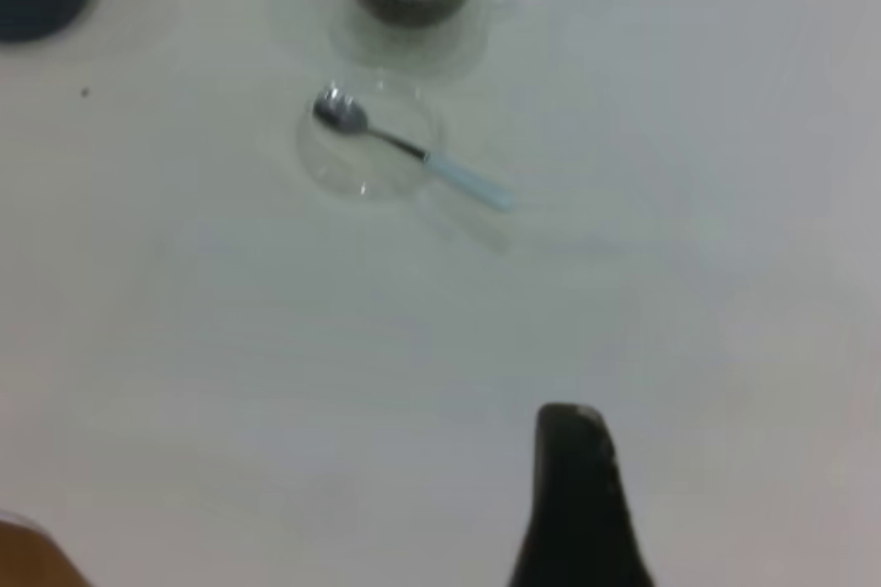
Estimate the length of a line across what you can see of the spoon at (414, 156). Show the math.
Real span ≈ 13.1 cm
Opposite edges: (316, 97), (504, 210)
Span in the image = √((504 − 316)² + (210 − 97)²) = 219 px
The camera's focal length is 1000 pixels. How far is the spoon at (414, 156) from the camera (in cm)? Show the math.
Depth = focal length × real span / span in the image = 1000 × 13.1 / 219 = 59.8 cm
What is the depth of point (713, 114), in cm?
61.0
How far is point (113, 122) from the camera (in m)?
0.575
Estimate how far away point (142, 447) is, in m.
0.470
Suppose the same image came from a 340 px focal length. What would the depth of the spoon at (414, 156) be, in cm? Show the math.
Depth = focal length × real span / span in the image = 340 × 13.1 / 219 = 20.3 cm
